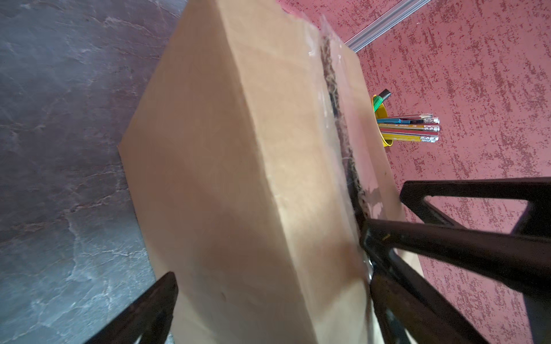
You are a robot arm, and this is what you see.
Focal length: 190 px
Prompt: Going by depth from the camera, is the point at (488, 37) the nearer one relative to the point at (88, 167)? (Y/N)
Response: N

Prompt: Tell me: the point at (54, 278) or the point at (377, 35), which is nearer the camera? Use a full sentence.
Response: The nearer to the camera, of the point at (54, 278) and the point at (377, 35), is the point at (54, 278).

Prompt: How far into the scene is the point at (63, 56), counting from the camera? Round it. Use a full sentence.
Response: The estimated depth of the point at (63, 56) from the camera is 16 cm.

